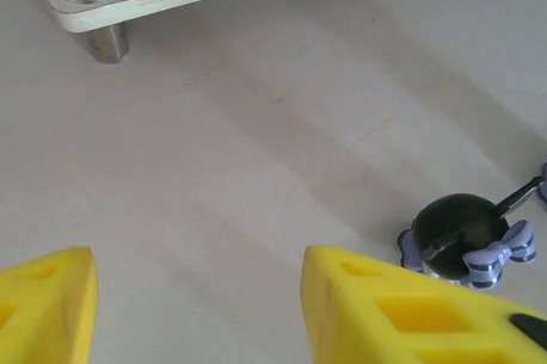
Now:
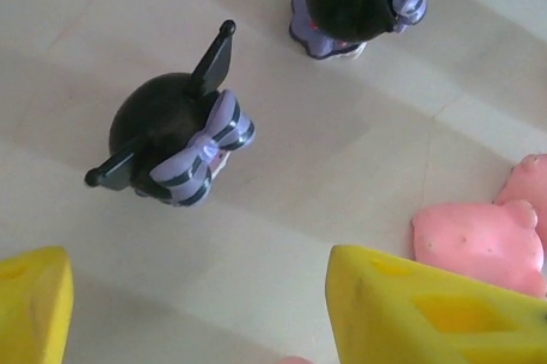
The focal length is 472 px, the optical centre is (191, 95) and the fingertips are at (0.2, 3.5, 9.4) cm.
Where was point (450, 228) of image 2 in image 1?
out of view
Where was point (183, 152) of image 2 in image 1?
[486, 250]
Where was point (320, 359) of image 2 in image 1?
out of view
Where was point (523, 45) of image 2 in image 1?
out of view
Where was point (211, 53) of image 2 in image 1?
[520, 193]
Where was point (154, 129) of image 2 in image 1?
[465, 228]
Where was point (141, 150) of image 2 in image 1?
[458, 239]
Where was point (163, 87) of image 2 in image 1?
[469, 203]
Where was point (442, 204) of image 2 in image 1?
out of view
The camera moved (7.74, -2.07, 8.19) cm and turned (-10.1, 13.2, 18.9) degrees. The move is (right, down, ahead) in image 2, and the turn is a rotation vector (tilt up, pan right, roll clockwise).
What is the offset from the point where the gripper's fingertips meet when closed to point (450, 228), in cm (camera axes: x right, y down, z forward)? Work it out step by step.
In image 1: out of view, so can't triangulate
Depth ≈ 15.7 cm
Right of the camera = (x - centre x) × depth / focal length = (450 - 191) × 15.7 / 472 = 8.6 cm
Down from the camera = (y - centre y) × depth / focal length = (228 - 95) × 15.7 / 472 = 4.4 cm
From the fingertips = (right, down, depth) - fingertips = (8.6, 4.4, 15.7) - (0.2, 3.5, 9.4) = (8.4, 0.9, 6.3) cm
Would the fingertips close on that exact spot? no
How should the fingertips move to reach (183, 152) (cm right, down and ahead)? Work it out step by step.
In image 1: (486, 250)
Lens distortion: small
Without the rotation = (486, 250) rotated by (10.1, -13.2, -18.9) degrees = (364, 79)
Parallax in x = 364 - 183 = 181 px
Pixels from centre = 364 - 191 = 173 px
Depth = (focal length × move right - pixels from centre × move ahead) / parallax = (472 × 7.74 - 173 × 8.19) / 181 = (3653.28 - 1416.87) / 181 = 2236.41 / 181 = 12.4 cm
Right of the camera = (x - centre x) × depth / focal length = (183 - 191) × 12.4 / 472 = -0.2 cm
Down from the camera = (y - centre y) × depth / focal length = (152 - 95) × 12.4 / 472 = 1.5 cm
From the fingertips = (right, down, depth) - fingertips = (-0.2, 1.5, 12.4) - (0.2, 3.5, 9.4) = (-0.4, -2.0, 3.0) cm
Would the fingertips close on that exact spot? no
